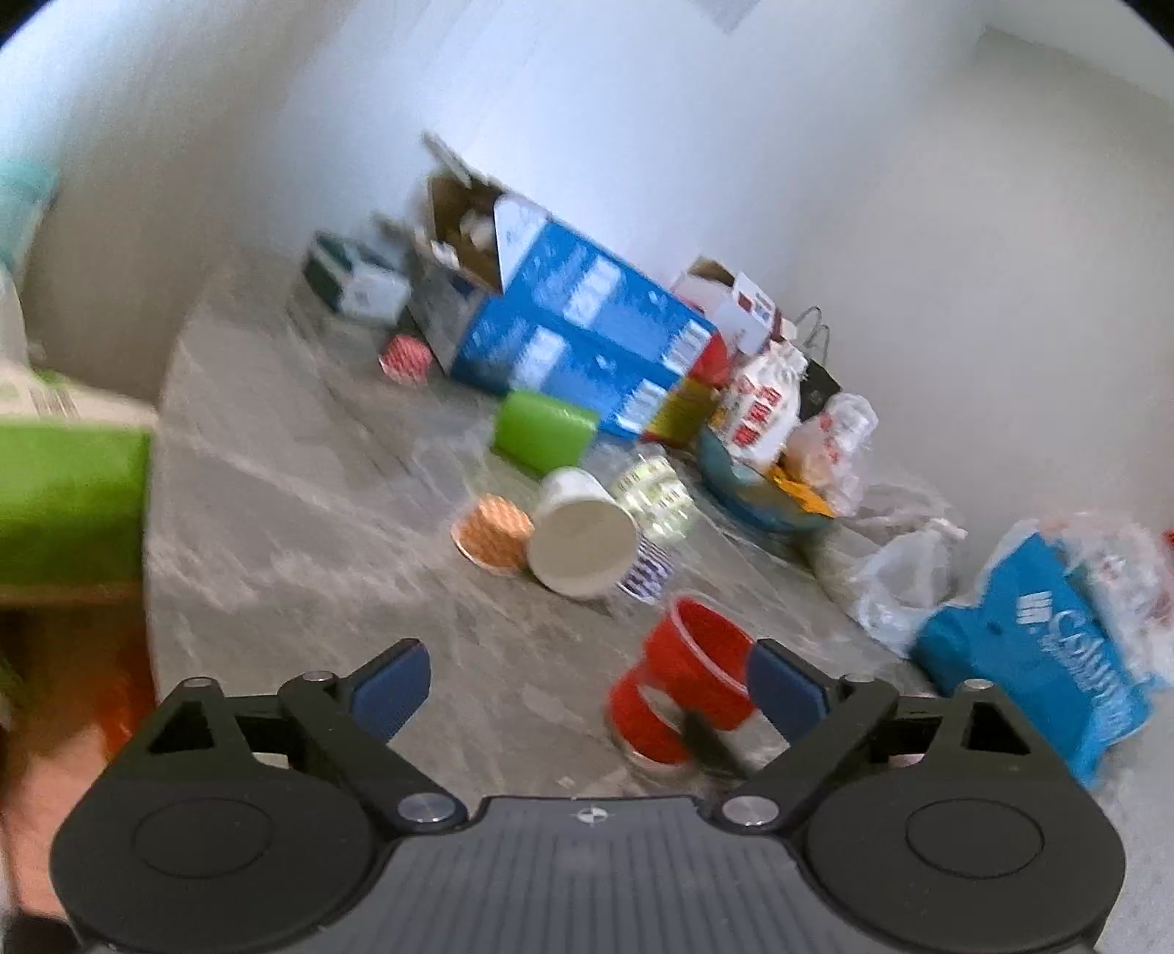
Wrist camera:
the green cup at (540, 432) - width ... 0.081 meters
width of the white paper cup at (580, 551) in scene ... 0.067 meters
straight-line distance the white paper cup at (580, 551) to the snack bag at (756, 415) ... 0.444 meters
